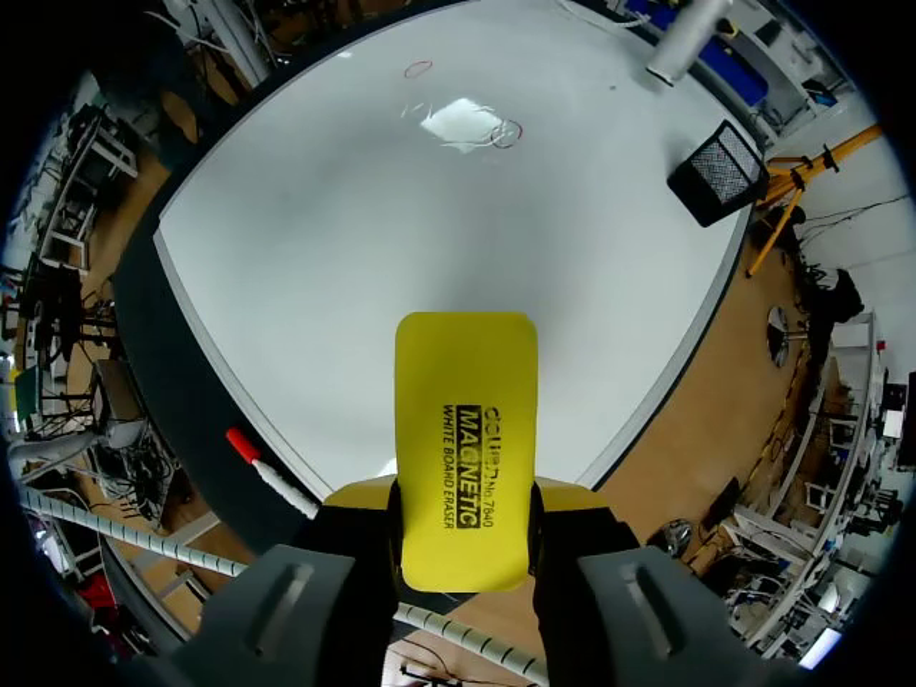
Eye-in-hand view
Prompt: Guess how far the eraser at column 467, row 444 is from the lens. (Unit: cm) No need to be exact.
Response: Approximately 9cm.

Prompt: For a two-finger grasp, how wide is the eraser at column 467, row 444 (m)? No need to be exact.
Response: About 0.05m across.

